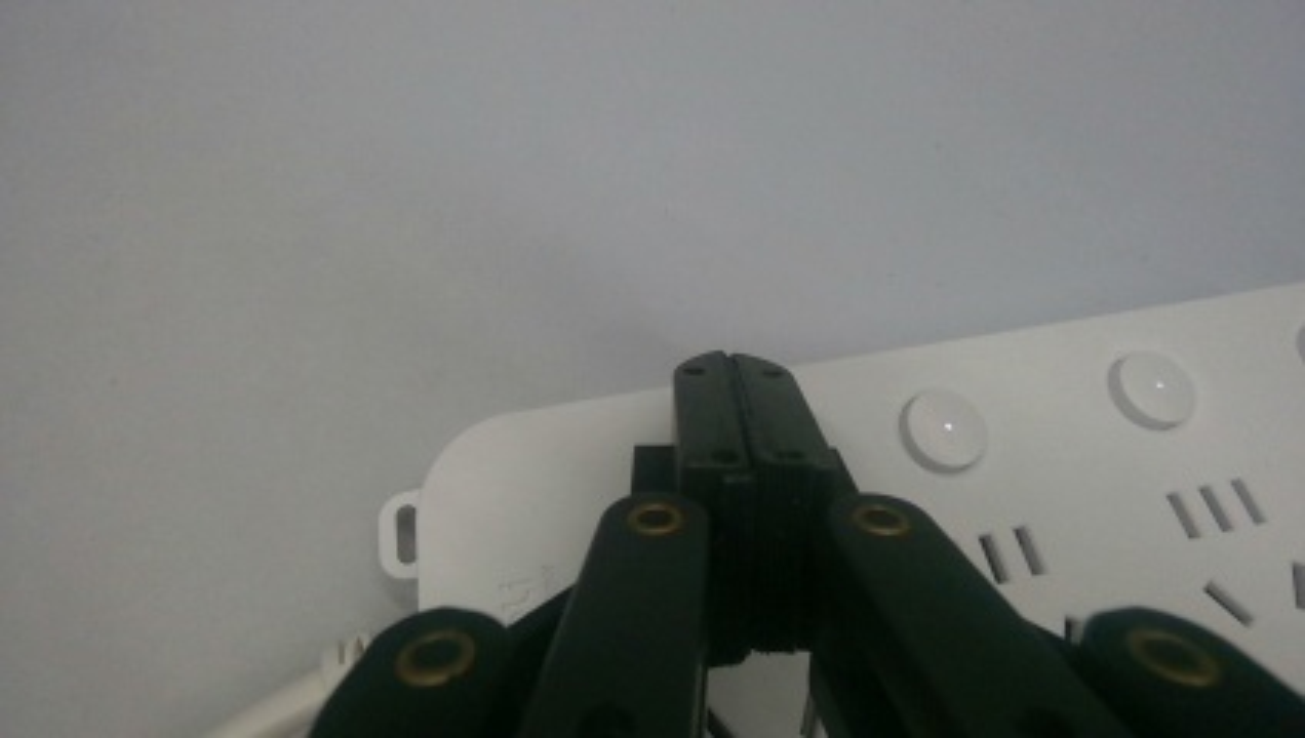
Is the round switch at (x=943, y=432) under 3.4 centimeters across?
yes
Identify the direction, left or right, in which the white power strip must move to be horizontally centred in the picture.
left
